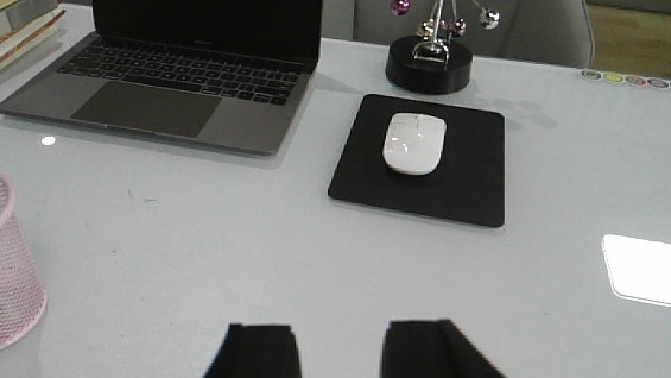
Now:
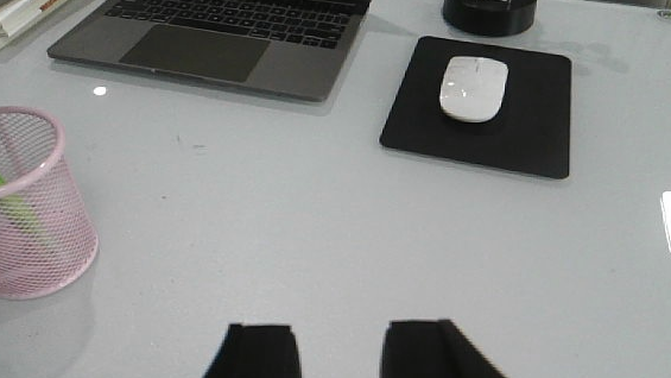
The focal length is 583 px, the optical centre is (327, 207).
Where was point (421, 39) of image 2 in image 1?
[365, 97]
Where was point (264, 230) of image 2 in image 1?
[215, 281]
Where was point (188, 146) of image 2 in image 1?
[139, 200]
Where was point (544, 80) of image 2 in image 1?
[479, 135]
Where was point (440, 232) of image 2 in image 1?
[385, 280]
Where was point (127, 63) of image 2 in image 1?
[79, 119]
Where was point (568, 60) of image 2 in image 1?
[501, 116]
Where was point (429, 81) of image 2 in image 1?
[373, 136]
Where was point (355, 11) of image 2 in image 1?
[304, 69]
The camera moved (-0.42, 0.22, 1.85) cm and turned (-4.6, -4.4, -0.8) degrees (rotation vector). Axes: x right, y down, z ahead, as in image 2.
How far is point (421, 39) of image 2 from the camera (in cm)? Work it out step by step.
Same point in image 1: (365, 97)
Lens distortion: small
Corrected for the turn = (365, 97) rotated by (4.6, 4.4, 0.8) degrees = (413, 47)
Shift in x = 413 − 421 = -8 px, too small to triangulate
Estimated depth ≈ 65.8 cm
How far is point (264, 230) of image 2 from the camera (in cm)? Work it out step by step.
Same point in image 1: (215, 281)
Lens distortion: small
Corrected for the turn = (215, 281) rotated by (4.6, 4.4, 0.8) degrees = (261, 232)
Shift in x = 261 − 264 = -3 px, too small to triangulate
Estimated depth ≈ 44.9 cm
